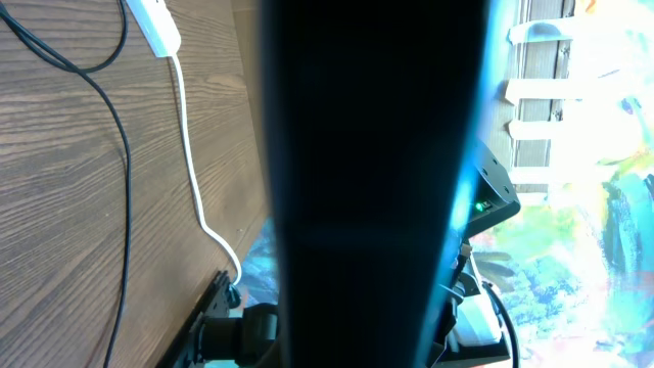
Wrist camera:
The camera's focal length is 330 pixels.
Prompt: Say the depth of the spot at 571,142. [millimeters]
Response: 944

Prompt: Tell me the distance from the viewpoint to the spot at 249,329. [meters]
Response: 0.483

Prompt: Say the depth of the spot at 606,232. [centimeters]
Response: 103.3

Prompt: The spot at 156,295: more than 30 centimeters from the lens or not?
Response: Yes.

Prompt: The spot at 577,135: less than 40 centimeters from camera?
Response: No.

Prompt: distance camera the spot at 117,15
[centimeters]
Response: 43.4

